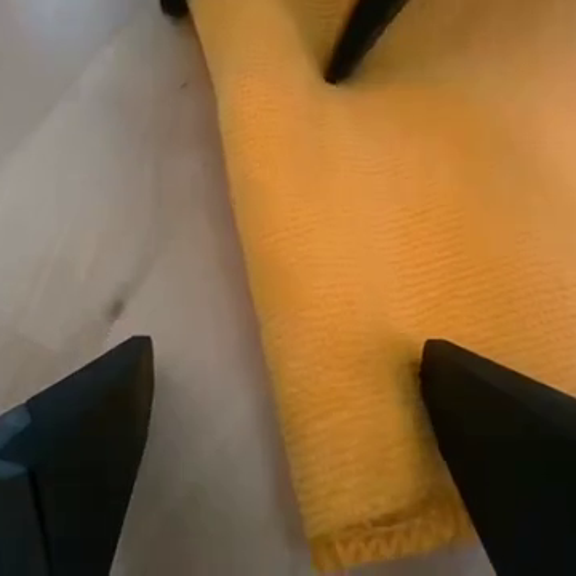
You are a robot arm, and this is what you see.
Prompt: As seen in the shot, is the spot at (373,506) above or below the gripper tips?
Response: below

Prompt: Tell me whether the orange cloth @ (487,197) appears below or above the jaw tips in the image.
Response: above

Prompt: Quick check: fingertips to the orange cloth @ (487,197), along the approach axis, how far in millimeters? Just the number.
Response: 32

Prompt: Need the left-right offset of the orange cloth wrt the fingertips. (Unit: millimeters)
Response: right by 51

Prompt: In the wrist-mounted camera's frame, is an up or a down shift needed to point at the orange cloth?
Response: up

